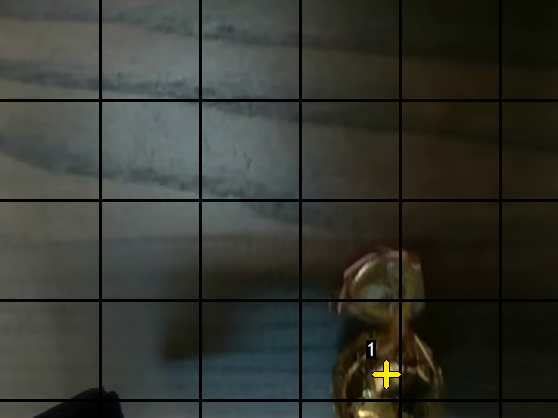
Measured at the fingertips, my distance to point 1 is 0.3 inches.
